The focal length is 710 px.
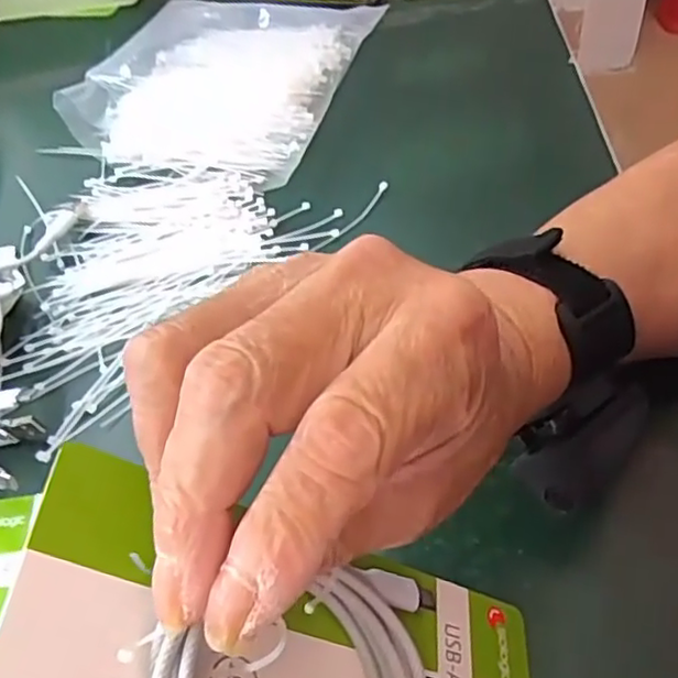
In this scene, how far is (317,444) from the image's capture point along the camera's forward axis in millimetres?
143

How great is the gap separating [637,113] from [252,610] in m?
1.860

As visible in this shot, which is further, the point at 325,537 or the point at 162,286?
the point at 162,286

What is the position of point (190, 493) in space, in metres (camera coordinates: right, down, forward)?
(-0.031, 0.033, 0.147)

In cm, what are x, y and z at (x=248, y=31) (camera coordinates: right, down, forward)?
(-6.8, -23.1, 54.5)

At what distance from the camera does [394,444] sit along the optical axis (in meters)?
0.145

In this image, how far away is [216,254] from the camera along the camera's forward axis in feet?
1.390

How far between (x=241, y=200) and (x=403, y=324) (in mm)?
305

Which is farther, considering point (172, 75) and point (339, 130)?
point (172, 75)

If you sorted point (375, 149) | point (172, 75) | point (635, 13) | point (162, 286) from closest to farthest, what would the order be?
point (162, 286)
point (375, 149)
point (172, 75)
point (635, 13)

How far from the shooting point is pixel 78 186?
475 mm

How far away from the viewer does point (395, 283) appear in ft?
0.557

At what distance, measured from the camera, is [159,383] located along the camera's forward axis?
16.0 cm

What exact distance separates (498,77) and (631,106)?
140.3 centimetres

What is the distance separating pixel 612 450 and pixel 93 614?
226 mm

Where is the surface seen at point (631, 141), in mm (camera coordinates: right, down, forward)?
(725, -488, 1788)

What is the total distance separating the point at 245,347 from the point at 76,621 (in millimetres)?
81

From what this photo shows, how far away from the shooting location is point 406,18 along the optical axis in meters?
0.555

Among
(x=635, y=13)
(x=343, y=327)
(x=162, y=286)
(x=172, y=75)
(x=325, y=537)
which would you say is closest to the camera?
(x=325, y=537)

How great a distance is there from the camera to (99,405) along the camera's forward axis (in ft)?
1.230

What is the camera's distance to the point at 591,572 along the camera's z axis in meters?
0.290

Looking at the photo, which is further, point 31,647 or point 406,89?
point 406,89

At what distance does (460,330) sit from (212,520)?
69 millimetres
